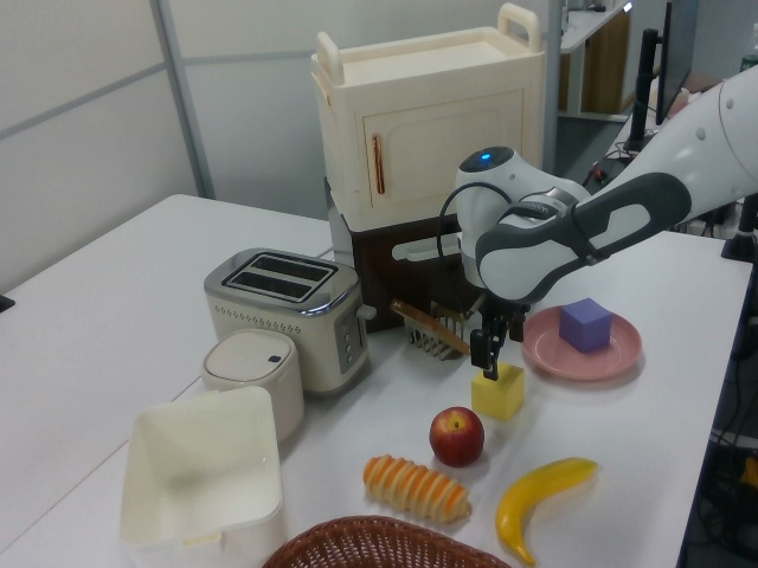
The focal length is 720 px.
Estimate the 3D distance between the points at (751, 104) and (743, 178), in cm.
6.7
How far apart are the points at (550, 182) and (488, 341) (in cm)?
24.6
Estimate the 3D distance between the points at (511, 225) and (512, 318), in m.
0.274
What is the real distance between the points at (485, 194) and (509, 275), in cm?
12.6
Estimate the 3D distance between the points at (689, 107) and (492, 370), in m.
0.482
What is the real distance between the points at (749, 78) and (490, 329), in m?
0.481
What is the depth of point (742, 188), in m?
0.669
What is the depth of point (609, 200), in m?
0.710
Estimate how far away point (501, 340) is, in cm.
102.6
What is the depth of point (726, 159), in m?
0.653
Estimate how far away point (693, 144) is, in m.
0.667
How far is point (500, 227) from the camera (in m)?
0.819
